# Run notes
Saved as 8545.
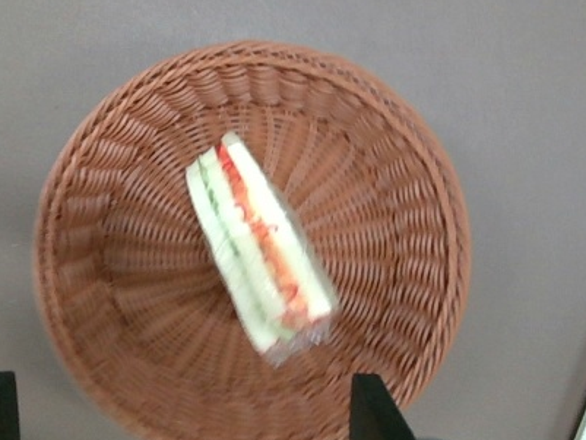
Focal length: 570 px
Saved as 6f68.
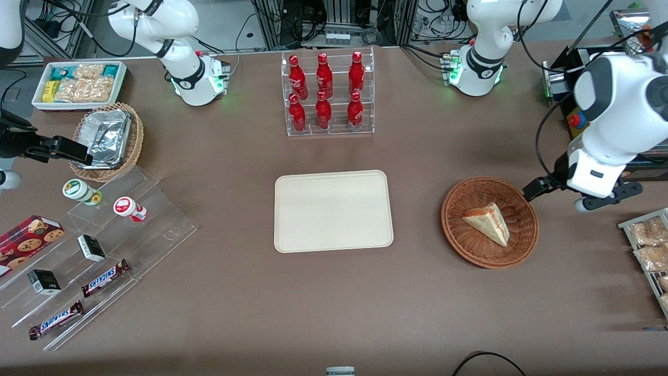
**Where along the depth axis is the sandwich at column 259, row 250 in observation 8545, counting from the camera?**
About 334 millimeters from the camera.

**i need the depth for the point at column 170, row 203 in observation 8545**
About 407 millimeters from the camera.

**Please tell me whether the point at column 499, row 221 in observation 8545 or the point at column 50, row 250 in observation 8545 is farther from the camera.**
That would be the point at column 499, row 221 in observation 8545.

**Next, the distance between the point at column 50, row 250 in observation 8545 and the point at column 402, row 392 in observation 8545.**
Best guess: 258 millimeters.

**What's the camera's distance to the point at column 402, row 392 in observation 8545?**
That's 403 millimeters.

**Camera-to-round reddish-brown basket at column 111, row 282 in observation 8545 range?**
The round reddish-brown basket at column 111, row 282 in observation 8545 sits about 413 millimeters away.

